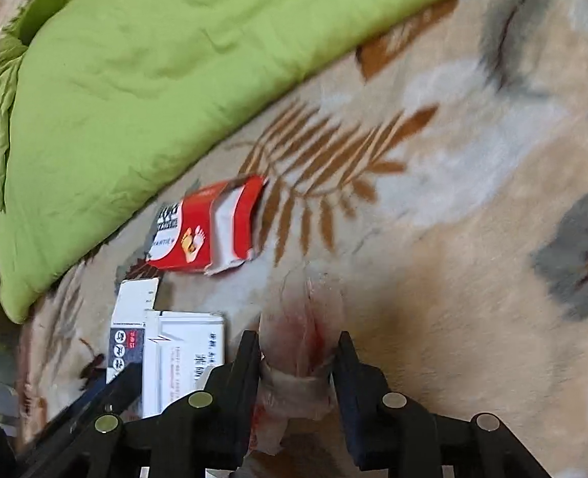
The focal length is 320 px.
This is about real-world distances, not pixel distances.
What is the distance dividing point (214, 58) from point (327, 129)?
0.163 metres

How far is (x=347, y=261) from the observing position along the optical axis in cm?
15.9

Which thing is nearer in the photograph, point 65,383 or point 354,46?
point 354,46

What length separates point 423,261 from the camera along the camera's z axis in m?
0.136

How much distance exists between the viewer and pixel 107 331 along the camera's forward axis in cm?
27.9

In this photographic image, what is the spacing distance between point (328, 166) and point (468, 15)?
0.629 feet

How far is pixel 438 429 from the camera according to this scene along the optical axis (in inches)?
2.60

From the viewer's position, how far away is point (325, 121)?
0.220 meters

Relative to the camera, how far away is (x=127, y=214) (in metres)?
0.345

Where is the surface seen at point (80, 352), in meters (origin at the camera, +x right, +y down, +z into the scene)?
(-0.247, 0.126, 0.283)

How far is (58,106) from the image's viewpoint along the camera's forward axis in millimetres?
321

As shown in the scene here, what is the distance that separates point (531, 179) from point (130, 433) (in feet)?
0.603

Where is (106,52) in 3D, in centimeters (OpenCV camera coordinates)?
(-24.0, -24.6, 30.0)

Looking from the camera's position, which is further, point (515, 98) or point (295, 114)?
point (295, 114)

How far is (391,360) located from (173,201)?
26.4 centimetres

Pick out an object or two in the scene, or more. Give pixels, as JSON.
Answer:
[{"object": "crumpled clear wrapper", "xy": [304, 366]}]

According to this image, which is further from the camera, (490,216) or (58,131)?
(58,131)

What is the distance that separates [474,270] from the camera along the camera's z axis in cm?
11.9
